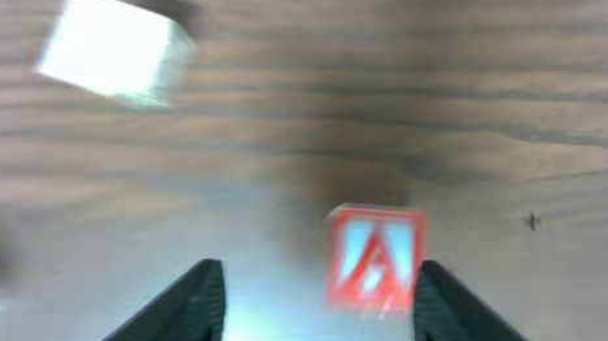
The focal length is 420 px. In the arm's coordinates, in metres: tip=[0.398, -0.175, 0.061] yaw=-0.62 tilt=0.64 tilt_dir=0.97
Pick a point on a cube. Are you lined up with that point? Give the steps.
Cube: at (375, 258)
Where the gripper would land, going straight down: (316, 250)
Gap right in the picture ≈ 0.019 m
Gap up in the picture ≈ 0.000 m
Picture right, in the arm's axes = (cos(yaw), sin(yaw)) = (cos(-0.62), sin(-0.62)) = (0.814, -0.581)
Picture up, in the arm's axes = (-sin(yaw), cos(yaw)) = (0.581, 0.814)
Move = gap right × picture right + gap up × picture up = 0.019 × (0.814, -0.581) + 0.000 × (0.581, 0.814) = (0.015, -0.011) m
Goal = tip + move = (0.398, -0.175) + (0.015, -0.011) = (0.413, -0.186) m
Length of the move = √(0.015² + (-0.011)²) = 0.019 m
Lined up (within 0.02 m)? 0.019 < 0.02, so yes
